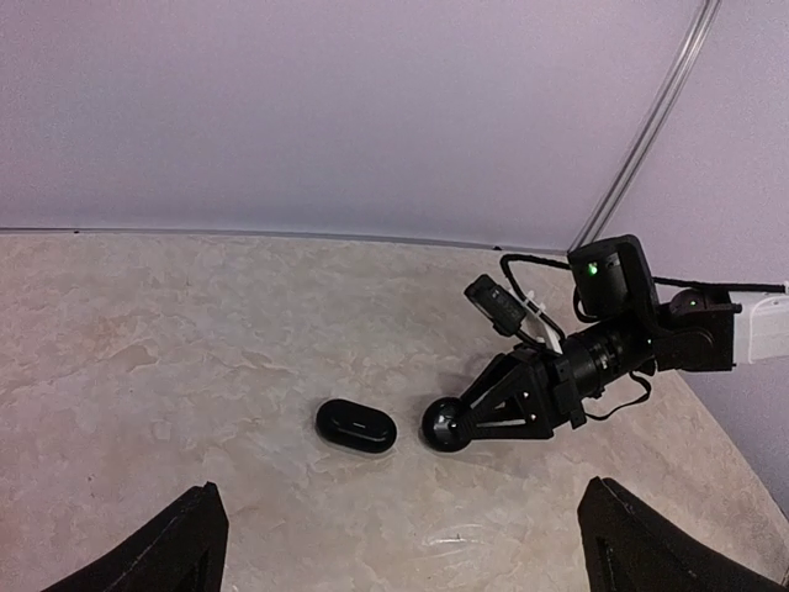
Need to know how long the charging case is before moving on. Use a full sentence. Taking its longest dimension, the charging case measures about 0.066 m.
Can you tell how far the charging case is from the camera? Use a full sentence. As far as I can tell, the charging case is 0.334 m from the camera.
